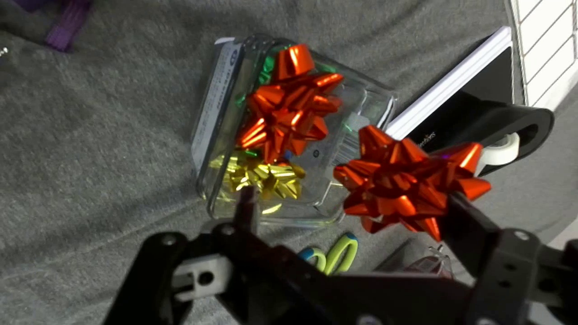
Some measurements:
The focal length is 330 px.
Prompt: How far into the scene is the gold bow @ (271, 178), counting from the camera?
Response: 0.188 m

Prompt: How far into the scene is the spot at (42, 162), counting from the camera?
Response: 0.223 m

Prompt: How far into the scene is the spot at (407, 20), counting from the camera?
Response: 0.316 m

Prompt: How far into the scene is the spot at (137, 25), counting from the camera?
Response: 0.216 m

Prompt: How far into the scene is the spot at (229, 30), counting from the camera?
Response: 0.243 m

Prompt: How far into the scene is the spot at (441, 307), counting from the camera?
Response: 0.084 m

